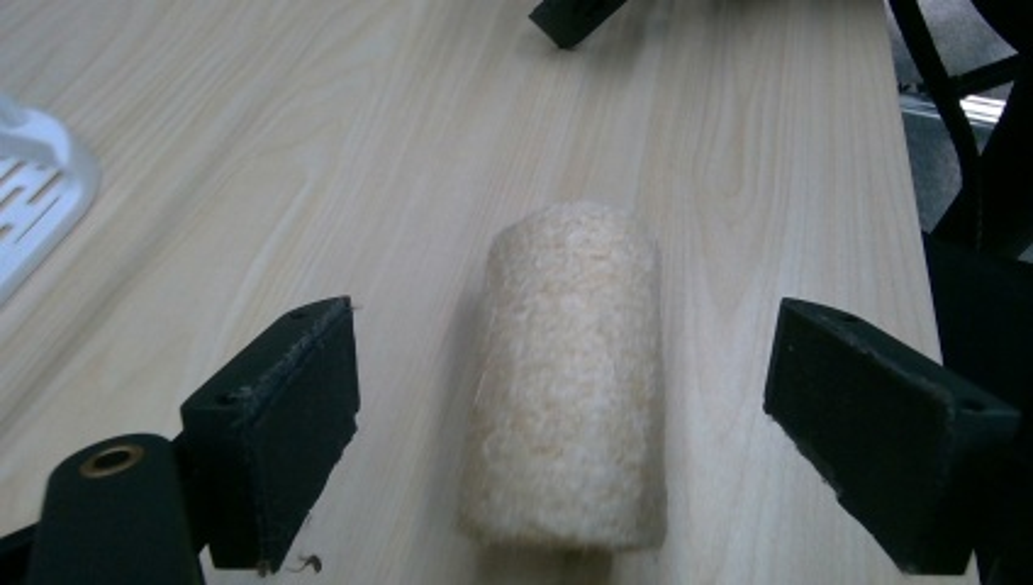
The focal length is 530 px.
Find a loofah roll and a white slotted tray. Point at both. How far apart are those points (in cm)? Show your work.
Loofah roll: at (564, 491), depth ≈ 10.2 cm
White slotted tray: at (47, 166), depth ≈ 20.1 cm
Difference across the image ≈ 20.8 cm
Depth difference = 20.1 - 10.2 = 9.9 cm
Total distance = √(difference across the image² + depth difference²) = √(20.8² + 9.9²) = 23.0 cm
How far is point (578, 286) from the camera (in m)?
0.125
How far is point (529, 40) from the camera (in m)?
0.249
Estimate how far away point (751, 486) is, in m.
0.149
